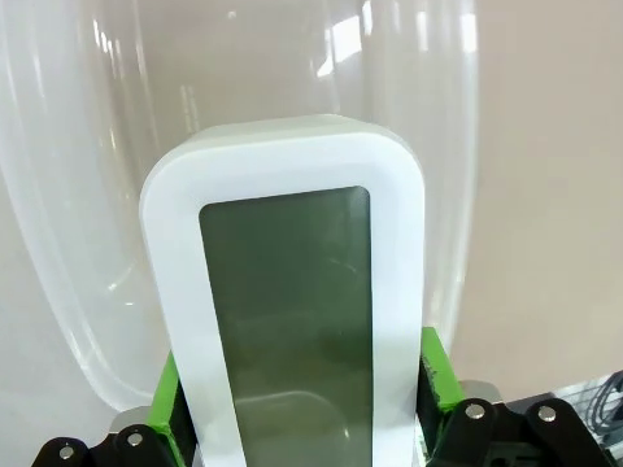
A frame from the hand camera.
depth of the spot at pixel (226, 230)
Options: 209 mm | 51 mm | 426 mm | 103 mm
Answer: 103 mm
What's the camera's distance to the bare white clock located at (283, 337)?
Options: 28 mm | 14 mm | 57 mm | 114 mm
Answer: 114 mm
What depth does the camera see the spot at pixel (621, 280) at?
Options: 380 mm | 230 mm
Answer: 380 mm
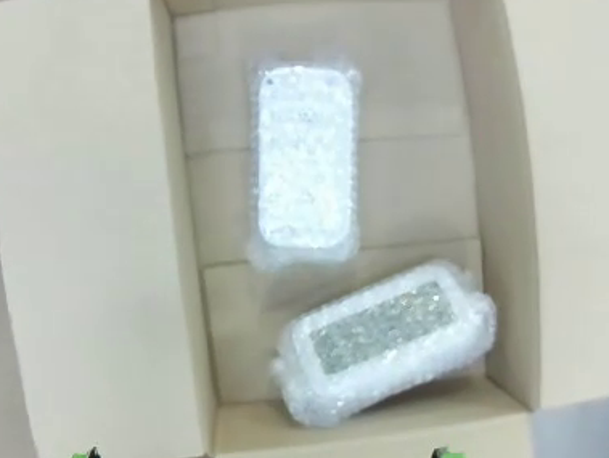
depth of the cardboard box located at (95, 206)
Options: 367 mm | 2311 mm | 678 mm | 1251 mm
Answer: 367 mm
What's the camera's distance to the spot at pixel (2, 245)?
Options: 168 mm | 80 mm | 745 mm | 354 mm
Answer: 354 mm
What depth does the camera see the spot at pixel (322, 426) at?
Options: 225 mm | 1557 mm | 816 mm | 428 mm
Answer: 428 mm
